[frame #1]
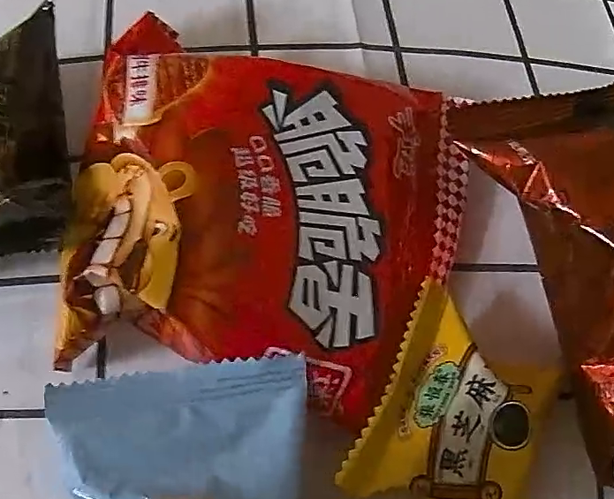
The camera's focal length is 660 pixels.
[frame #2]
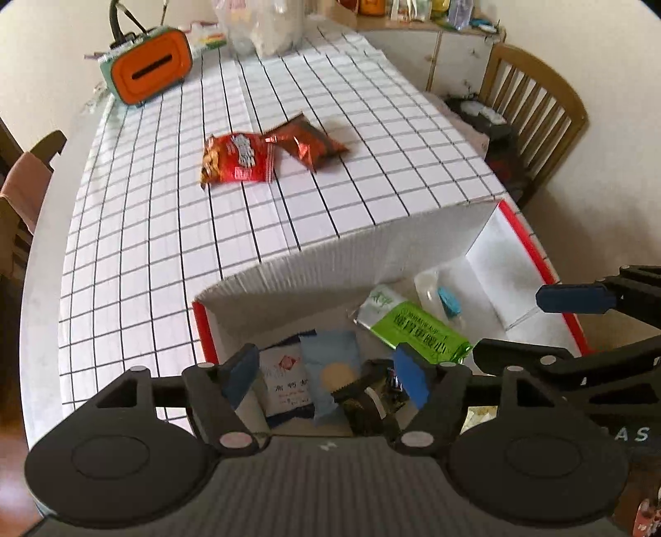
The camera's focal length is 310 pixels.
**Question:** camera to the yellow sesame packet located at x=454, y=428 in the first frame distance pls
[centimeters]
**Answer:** Approximately 15.1 centimeters

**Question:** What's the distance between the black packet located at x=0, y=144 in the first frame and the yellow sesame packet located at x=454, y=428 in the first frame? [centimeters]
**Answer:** Approximately 13.0 centimeters

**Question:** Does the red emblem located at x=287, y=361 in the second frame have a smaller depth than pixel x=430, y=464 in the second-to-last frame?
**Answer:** Nope

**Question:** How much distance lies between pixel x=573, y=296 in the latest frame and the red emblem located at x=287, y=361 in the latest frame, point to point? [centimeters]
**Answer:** Approximately 23.9 centimeters

